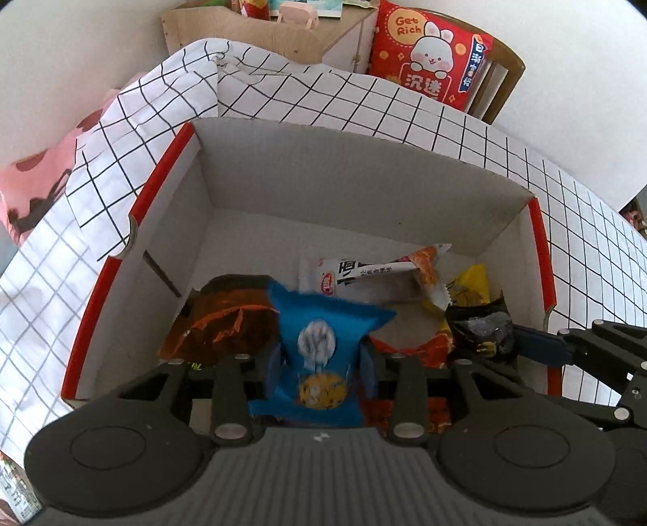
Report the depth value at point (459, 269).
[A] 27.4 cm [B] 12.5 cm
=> [A] 27.4 cm
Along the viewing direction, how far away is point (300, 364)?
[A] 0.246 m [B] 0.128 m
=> [B] 0.128 m
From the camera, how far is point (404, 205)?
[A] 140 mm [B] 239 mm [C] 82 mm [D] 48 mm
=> [B] 239 mm
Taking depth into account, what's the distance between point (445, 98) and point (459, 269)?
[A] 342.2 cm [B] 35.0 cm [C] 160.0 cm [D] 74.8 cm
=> [D] 74.8 cm
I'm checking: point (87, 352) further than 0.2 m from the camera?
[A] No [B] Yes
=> [A] No
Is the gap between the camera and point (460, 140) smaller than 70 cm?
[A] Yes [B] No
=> [A] Yes
